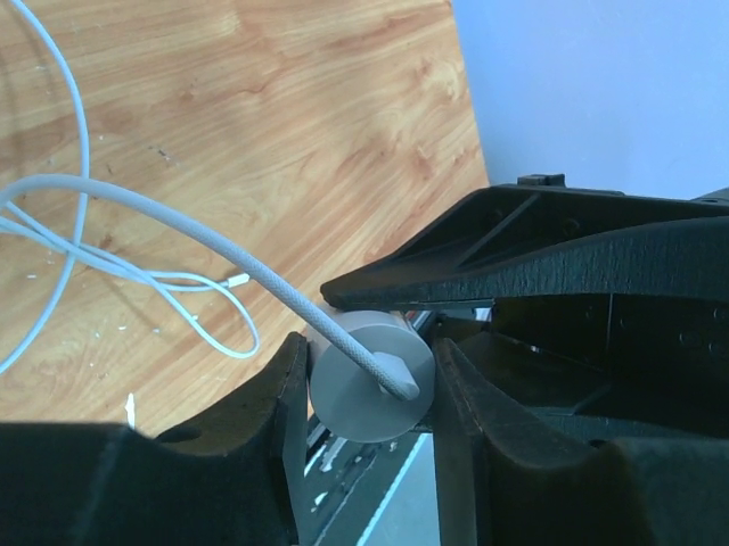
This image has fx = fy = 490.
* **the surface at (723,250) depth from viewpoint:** 11 cm
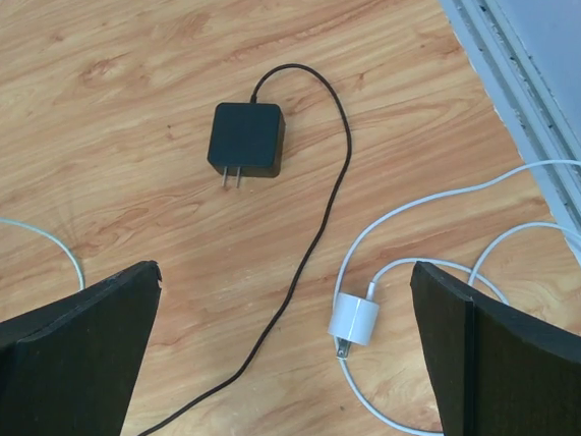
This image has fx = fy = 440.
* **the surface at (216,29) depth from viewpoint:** 47 cm
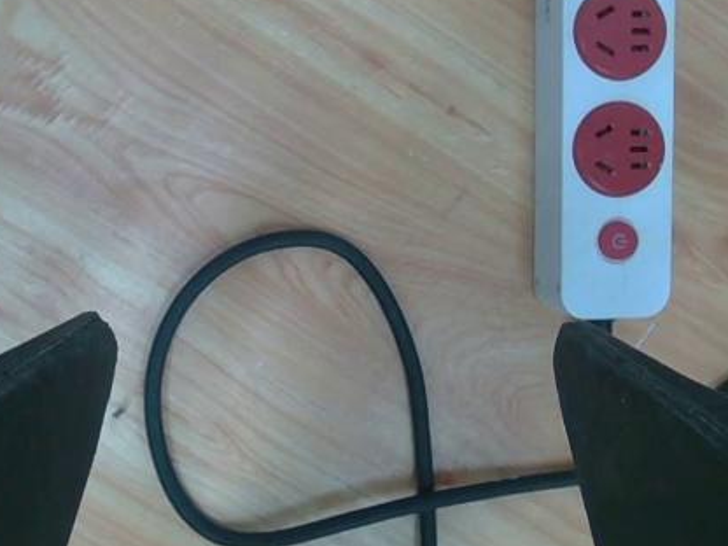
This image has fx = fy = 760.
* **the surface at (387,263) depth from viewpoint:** 31 cm
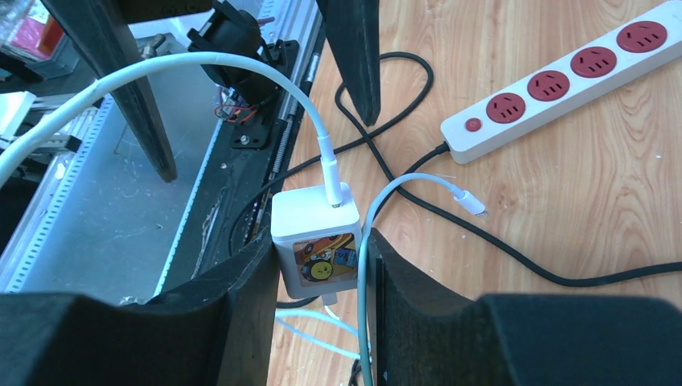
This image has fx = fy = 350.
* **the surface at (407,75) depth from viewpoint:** 46 cm
